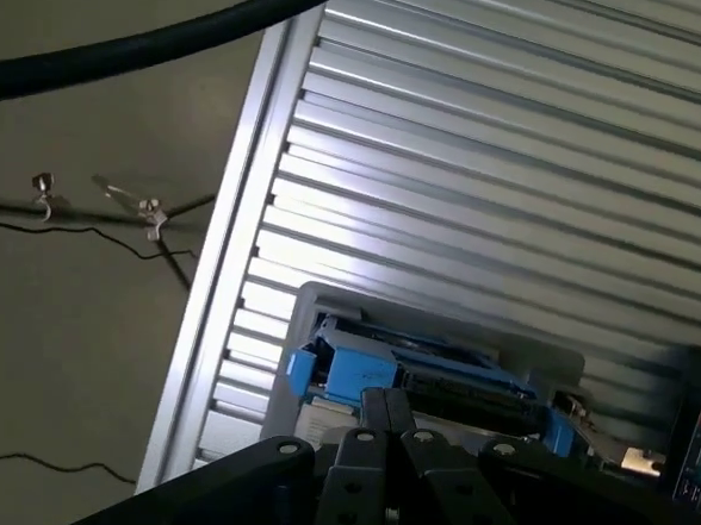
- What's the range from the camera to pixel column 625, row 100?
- 34.5 cm.
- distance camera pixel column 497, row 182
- 34.7 cm.
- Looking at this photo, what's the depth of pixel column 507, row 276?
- 34.8 cm.
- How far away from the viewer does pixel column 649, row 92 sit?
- 34.5 cm.
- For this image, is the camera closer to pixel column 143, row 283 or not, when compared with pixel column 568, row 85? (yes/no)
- No.
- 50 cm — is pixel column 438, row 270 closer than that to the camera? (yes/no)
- Yes.
